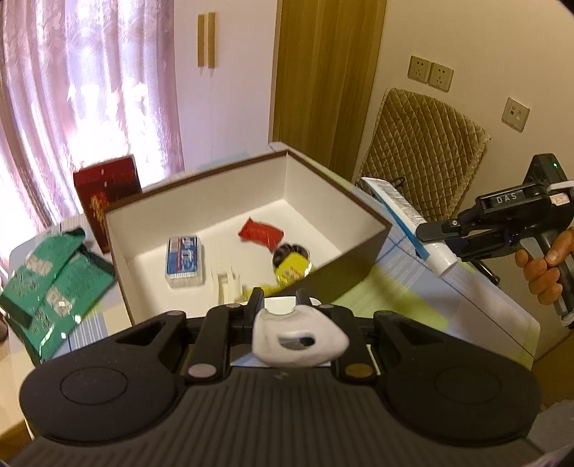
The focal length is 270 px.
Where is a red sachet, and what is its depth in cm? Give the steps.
Position in the image: (260, 233)
Endpoints: (257, 244), (265, 223)
Apparent size = sqrt((265 - 257)**2 + (244 - 223)**2) = 22 px
Real size ~ 3.8 cm
Depth = focal length * real size / apparent size = 270 * 3.8 / 22 = 46.6 cm
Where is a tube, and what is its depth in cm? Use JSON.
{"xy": [398, 208], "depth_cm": 27.4}
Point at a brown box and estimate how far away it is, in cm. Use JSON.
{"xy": [359, 266], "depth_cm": 36.1}
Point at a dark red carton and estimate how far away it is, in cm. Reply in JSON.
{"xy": [106, 198], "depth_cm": 34.8}
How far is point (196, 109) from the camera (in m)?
1.07
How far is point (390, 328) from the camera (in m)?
0.08
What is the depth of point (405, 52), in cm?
73.5
